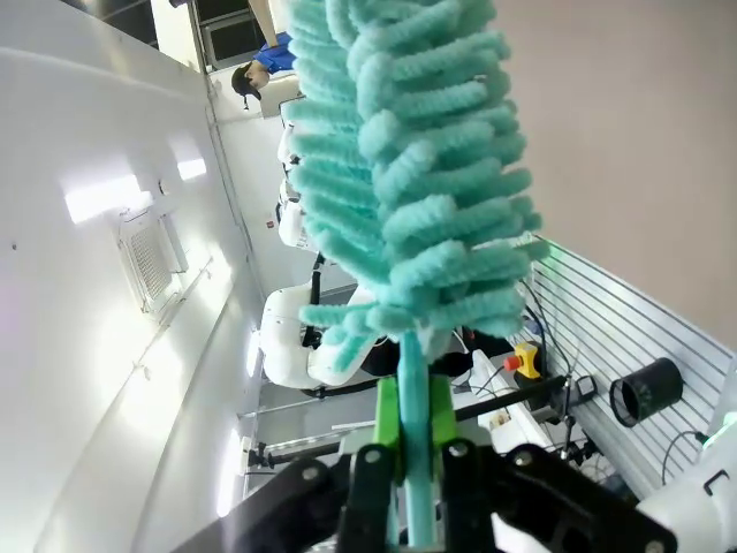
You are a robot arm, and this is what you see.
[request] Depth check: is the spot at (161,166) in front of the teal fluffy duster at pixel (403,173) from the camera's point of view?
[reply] no
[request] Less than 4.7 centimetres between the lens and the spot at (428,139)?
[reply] no
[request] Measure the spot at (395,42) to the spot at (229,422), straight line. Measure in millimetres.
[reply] My estimate is 3881 millimetres.
